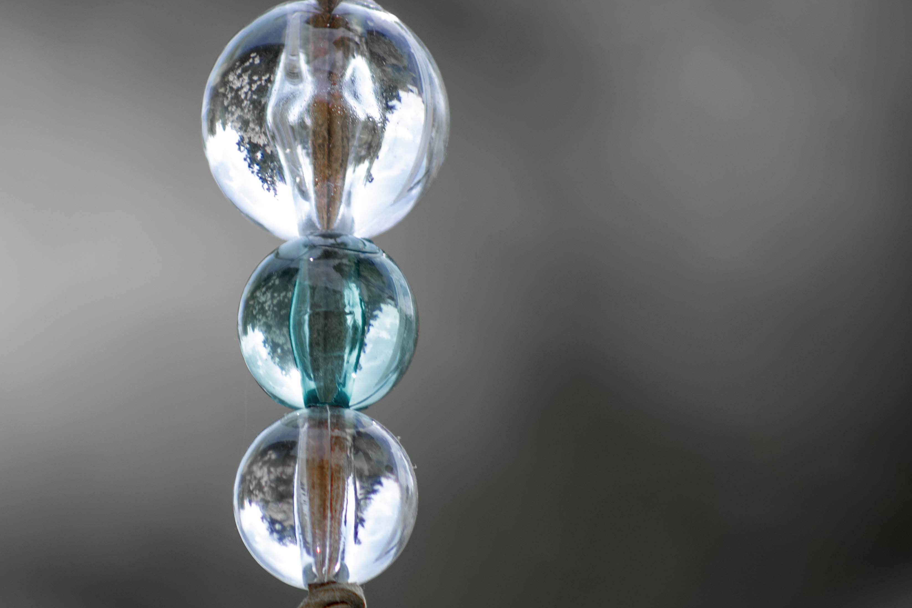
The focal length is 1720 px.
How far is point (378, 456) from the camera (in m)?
0.127
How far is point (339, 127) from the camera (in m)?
0.126
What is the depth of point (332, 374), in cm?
12.6
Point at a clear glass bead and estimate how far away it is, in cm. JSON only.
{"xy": [326, 120], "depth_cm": 12.6}
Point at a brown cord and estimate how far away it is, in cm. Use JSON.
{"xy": [326, 147], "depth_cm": 12.6}
